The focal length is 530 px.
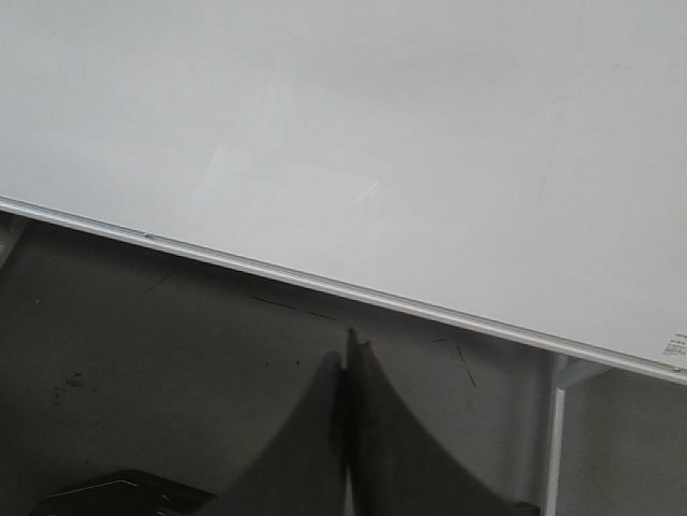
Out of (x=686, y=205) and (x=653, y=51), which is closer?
(x=653, y=51)

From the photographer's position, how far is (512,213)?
0.434 meters

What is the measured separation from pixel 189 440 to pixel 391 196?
0.861 metres

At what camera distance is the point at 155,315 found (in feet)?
3.985

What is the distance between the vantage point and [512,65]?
0.373 meters

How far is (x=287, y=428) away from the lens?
8.1 centimetres

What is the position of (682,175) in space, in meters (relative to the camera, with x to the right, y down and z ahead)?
(0.249, -0.051, 0.388)

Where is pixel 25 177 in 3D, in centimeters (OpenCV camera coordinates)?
(-31.2, -6.7, 52.8)

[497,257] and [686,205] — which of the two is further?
[497,257]

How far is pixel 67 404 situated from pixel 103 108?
0.887m

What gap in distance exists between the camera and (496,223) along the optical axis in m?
0.442

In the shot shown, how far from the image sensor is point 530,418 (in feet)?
3.672

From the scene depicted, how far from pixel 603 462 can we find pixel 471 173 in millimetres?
926

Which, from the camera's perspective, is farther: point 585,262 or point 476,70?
point 585,262

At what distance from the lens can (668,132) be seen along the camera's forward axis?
37.5 cm

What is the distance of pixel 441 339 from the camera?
1.186 m

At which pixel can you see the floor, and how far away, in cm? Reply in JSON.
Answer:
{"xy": [162, 367], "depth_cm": 116.6}

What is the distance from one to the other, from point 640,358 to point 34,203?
0.606m
